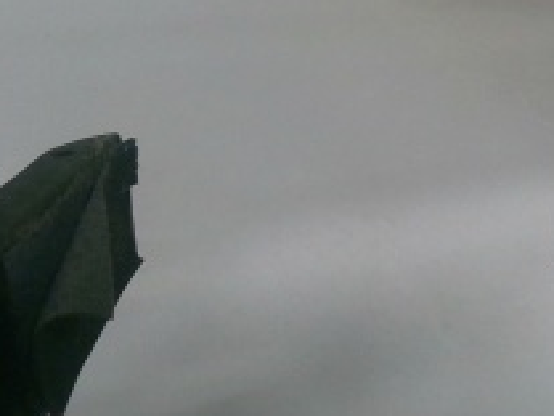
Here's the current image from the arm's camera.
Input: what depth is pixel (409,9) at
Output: ~229 mm
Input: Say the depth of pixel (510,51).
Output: ~215 mm
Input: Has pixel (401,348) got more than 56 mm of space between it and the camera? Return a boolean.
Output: true
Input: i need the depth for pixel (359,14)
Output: ~223 mm
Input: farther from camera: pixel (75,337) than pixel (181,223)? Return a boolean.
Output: false
